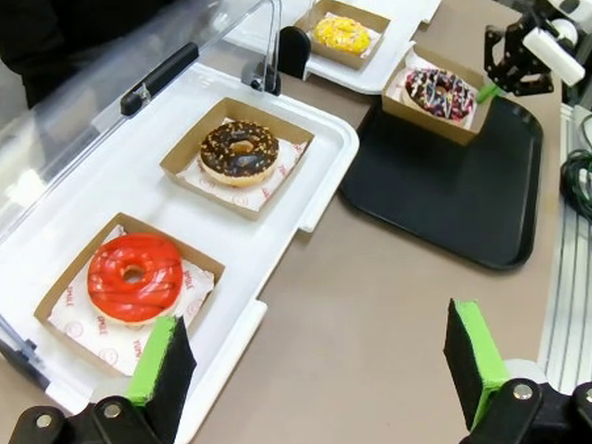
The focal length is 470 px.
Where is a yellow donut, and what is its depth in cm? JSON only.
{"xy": [339, 32], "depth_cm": 71.5}
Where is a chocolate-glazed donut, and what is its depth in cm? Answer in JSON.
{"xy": [240, 150], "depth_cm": 53.8}
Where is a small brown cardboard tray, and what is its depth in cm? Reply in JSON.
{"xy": [181, 155], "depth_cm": 52.9}
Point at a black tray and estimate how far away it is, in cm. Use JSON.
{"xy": [465, 199], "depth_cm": 57.5}
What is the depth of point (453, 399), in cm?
41.2
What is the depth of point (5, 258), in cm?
43.3
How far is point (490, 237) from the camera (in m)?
0.542
